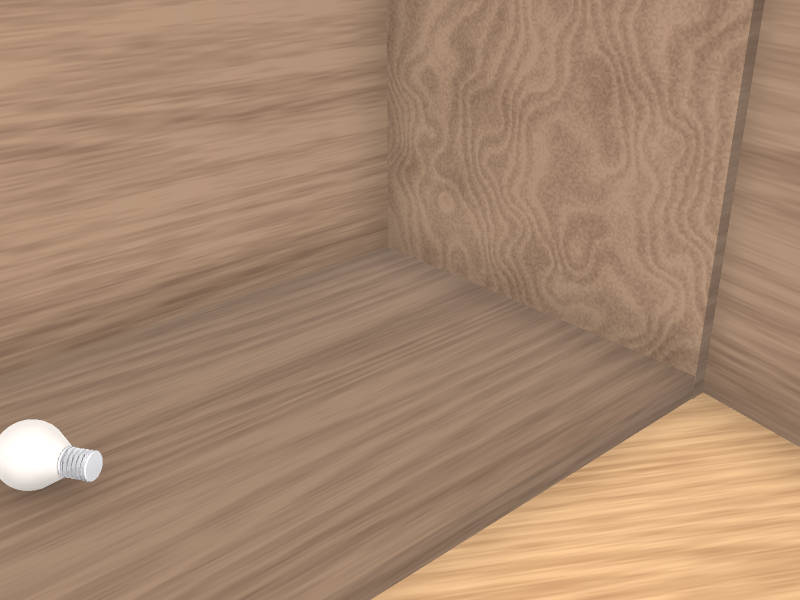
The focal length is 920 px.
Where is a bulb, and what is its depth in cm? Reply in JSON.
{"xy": [43, 457], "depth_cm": 39.7}
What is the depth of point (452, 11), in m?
0.563
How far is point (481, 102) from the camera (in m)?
0.567
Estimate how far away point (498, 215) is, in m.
0.584
